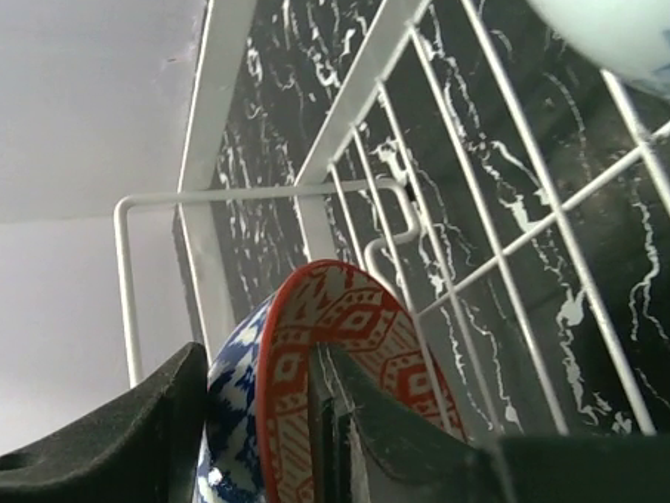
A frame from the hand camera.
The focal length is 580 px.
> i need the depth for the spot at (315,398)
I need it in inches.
~4.9 inches.
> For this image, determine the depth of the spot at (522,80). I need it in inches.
~8.5 inches.
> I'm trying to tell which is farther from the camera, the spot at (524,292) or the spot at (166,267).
The spot at (166,267).
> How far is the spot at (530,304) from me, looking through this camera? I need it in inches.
~8.7 inches.
